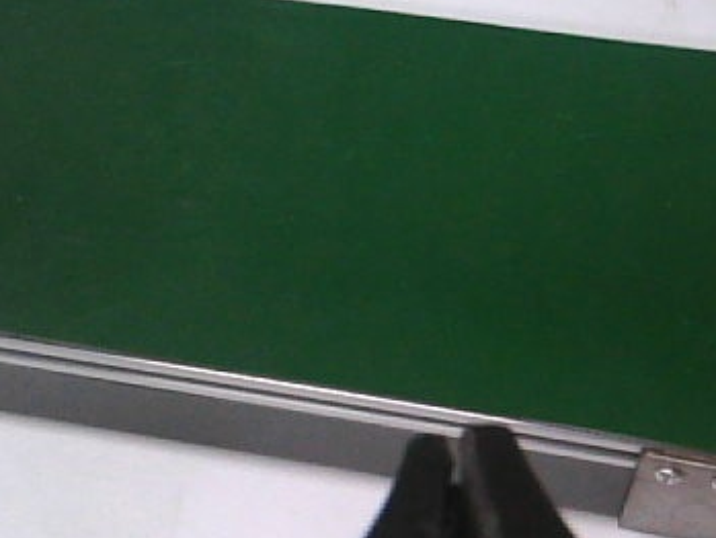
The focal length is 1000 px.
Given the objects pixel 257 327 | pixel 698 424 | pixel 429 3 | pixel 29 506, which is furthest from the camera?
pixel 429 3

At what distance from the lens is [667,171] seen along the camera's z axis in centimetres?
32.3

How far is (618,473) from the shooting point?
0.30 meters

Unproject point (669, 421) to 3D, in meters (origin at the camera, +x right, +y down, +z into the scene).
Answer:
(0.089, 0.044, 0.281)

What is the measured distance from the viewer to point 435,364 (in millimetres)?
301

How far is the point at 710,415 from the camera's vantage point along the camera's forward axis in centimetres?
28.0

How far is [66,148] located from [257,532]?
14.7 centimetres

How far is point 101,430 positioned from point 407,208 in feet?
0.47

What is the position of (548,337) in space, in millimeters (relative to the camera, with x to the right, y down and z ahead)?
(58, 21, 300)

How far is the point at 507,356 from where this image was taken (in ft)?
0.98

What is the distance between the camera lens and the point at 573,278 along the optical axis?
0.31m

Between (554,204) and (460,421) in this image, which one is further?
(554,204)

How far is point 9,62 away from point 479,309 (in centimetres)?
20.0

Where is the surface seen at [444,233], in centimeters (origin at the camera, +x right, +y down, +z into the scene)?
(2.8, -1.2, 32.4)

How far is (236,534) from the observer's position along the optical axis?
354 mm

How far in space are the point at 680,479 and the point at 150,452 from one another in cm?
18.8

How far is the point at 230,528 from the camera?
1.168 ft

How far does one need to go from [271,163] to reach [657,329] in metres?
0.14

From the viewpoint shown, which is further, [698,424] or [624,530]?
[624,530]

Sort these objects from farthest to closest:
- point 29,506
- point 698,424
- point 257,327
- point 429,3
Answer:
point 429,3 → point 29,506 → point 257,327 → point 698,424

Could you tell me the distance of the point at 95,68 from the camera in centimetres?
37.6

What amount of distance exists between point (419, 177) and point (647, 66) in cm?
9.1

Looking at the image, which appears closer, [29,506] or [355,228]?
[355,228]
